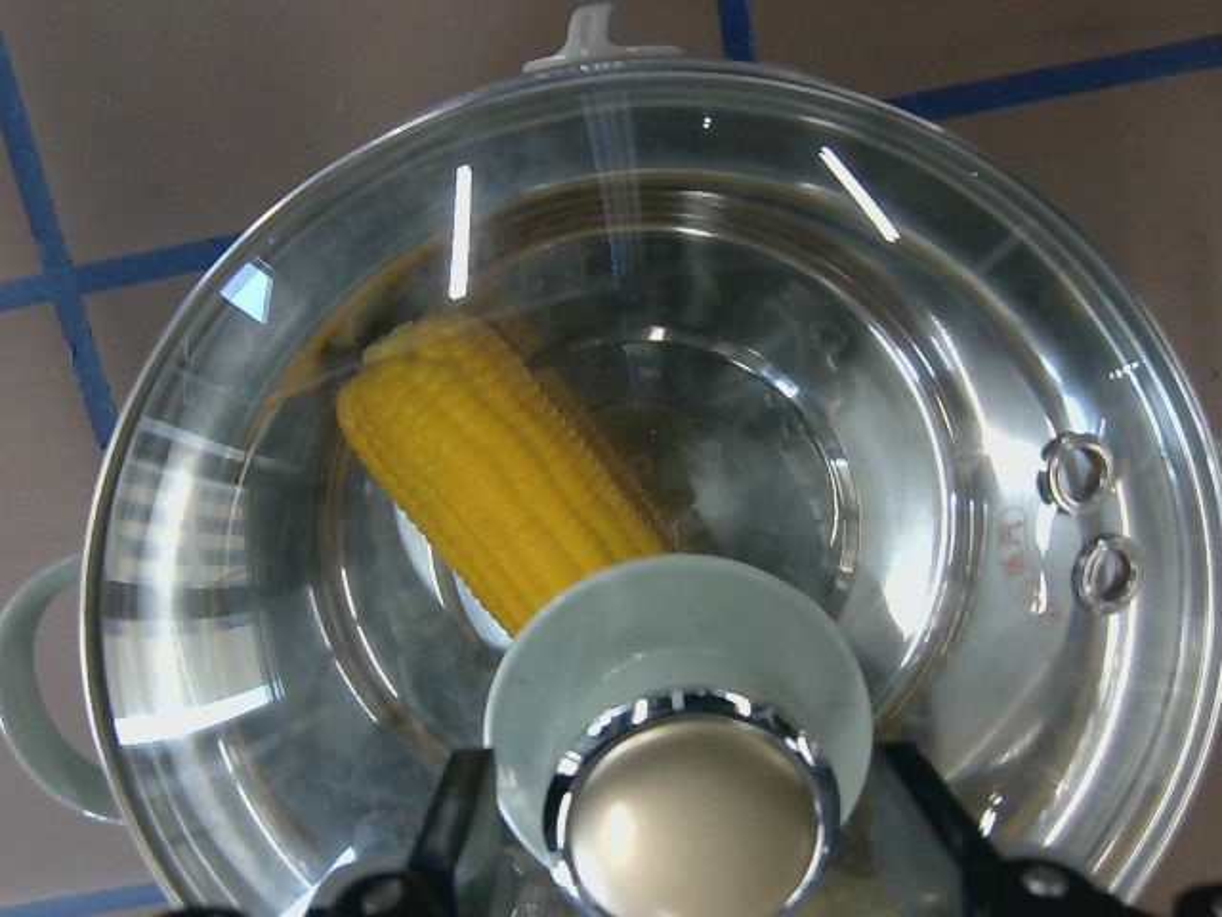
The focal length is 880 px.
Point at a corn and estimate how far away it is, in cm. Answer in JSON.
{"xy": [527, 505], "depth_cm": 22.2}
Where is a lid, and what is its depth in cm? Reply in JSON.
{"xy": [867, 381], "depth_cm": 25.3}
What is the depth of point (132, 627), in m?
0.18
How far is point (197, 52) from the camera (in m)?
0.28
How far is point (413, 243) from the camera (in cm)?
17.9
